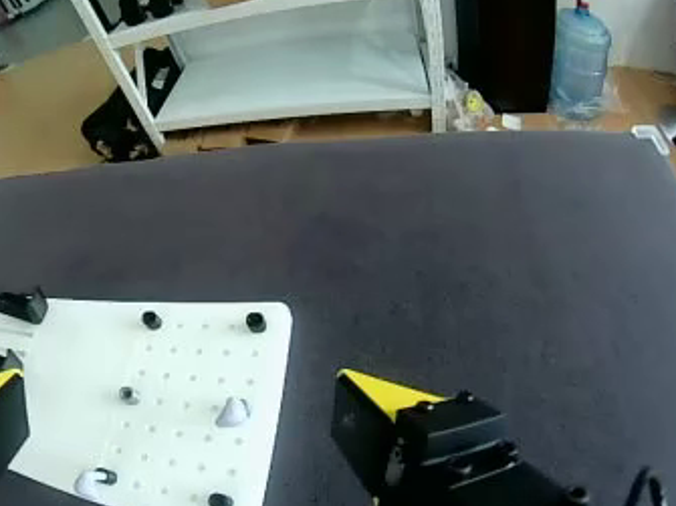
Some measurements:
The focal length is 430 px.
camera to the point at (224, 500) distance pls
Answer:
0.212 metres
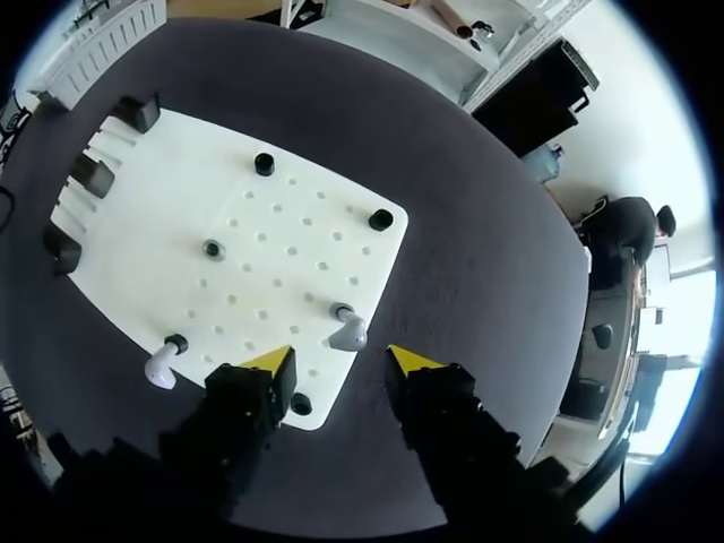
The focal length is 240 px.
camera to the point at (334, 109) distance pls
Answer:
0.165 metres
